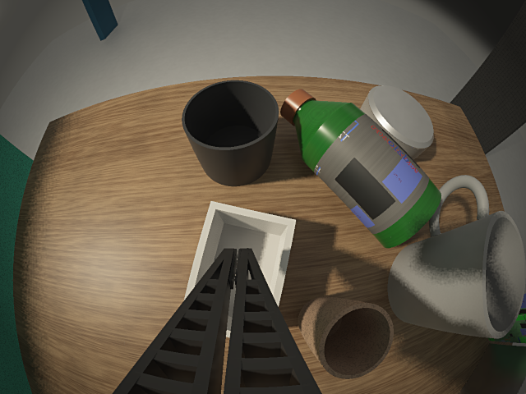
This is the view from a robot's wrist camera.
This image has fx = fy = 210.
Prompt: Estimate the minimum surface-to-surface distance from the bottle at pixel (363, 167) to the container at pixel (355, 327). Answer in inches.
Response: 1.8

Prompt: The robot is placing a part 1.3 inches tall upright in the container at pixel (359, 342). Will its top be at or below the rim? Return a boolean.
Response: True

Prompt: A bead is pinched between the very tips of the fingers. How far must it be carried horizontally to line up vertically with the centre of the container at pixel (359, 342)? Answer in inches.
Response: 2.9

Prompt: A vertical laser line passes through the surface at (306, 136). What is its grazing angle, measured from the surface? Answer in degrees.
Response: 19

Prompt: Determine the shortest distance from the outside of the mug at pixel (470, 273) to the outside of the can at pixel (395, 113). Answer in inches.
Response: 1.7

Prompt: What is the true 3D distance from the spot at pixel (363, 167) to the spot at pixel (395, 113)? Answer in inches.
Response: 4.0

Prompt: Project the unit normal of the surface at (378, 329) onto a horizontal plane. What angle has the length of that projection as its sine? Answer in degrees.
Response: 89

